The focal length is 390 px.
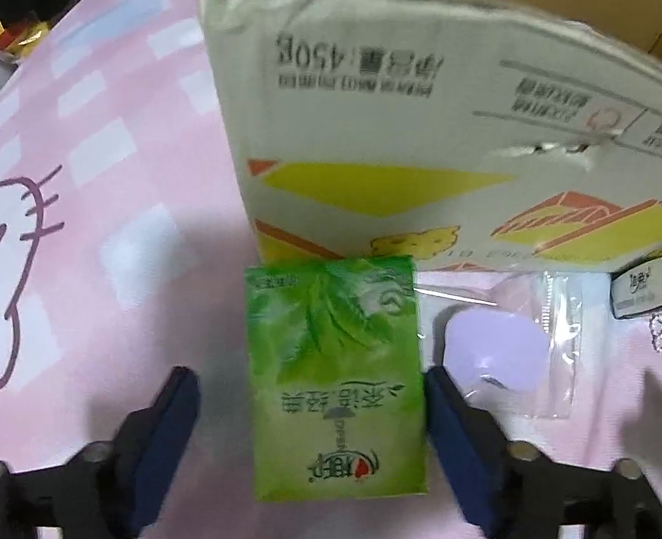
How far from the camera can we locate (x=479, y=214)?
101 millimetres

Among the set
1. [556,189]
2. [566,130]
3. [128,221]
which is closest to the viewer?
[566,130]

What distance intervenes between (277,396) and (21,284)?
135 mm

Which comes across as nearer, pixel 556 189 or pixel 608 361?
pixel 556 189

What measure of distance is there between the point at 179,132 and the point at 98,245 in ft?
0.218

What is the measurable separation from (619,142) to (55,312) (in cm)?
19.8

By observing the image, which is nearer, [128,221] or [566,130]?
[566,130]

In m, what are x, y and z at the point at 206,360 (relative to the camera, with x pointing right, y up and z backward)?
(-0.044, -0.032, -0.131)

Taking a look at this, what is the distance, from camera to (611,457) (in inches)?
4.89

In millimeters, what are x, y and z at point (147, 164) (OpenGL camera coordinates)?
(-84, 49, -163)

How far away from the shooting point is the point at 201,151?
0.165 meters

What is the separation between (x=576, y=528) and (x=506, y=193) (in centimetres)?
14.2

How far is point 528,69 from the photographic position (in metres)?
0.051

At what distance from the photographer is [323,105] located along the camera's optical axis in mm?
63

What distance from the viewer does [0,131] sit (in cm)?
19.6

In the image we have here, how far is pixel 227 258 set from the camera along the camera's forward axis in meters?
0.145

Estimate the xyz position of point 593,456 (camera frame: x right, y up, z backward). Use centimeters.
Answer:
(11.2, -7.8, -12.5)

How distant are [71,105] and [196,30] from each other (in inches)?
3.68

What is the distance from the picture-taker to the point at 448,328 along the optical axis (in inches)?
5.27

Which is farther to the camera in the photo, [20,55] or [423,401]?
[20,55]

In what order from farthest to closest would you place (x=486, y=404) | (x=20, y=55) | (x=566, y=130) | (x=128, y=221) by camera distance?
(x=20, y=55)
(x=128, y=221)
(x=486, y=404)
(x=566, y=130)

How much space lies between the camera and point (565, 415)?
0.131 meters

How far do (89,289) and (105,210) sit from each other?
38 mm
